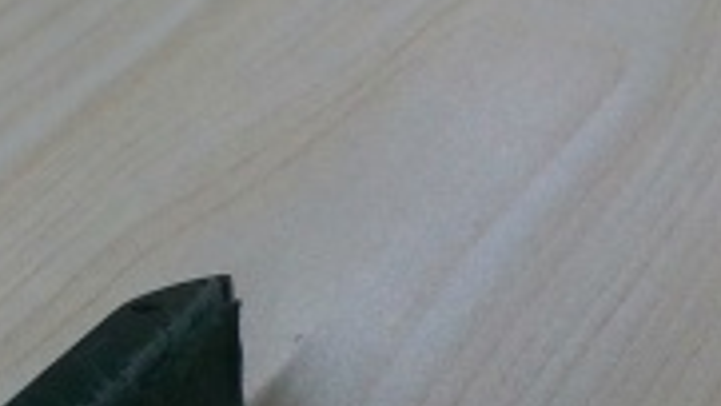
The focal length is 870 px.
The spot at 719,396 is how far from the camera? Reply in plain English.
Its depth is about 0.098 m.
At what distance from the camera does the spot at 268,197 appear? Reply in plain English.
Roughly 0.123 m.
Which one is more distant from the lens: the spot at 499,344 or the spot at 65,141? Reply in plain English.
That would be the spot at 65,141.
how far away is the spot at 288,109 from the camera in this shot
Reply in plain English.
The spot at 288,109 sits about 0.130 m away.
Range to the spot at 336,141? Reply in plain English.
Depth: 0.126 m.
